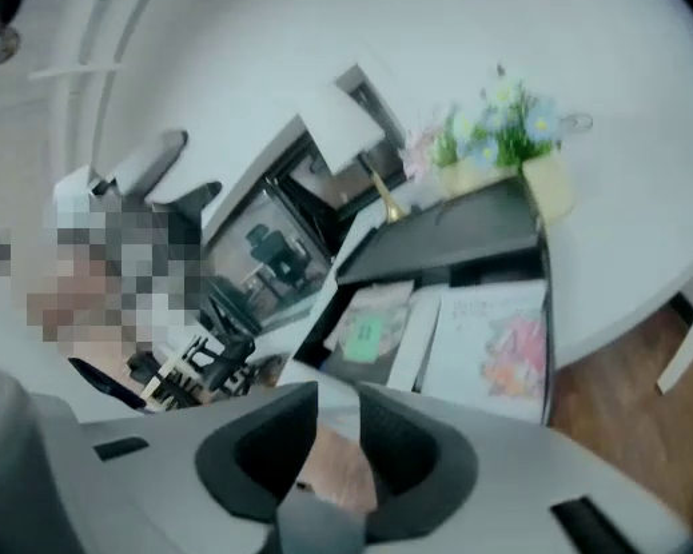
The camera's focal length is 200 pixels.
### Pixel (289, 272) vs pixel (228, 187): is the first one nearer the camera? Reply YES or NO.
NO

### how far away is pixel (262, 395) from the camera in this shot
about 81 mm

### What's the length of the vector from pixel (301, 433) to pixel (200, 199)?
about 284 mm

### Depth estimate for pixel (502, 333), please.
about 120 mm

